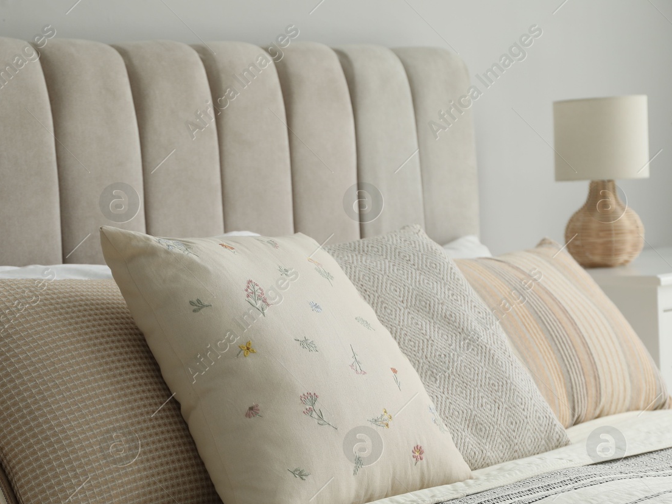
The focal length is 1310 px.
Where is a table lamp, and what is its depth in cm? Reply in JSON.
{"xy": [601, 162], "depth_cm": 282.5}
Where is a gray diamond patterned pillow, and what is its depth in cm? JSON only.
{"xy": [452, 347], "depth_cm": 190.1}
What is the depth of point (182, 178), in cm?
234.8
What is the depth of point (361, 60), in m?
2.596
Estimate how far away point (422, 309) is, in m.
1.930
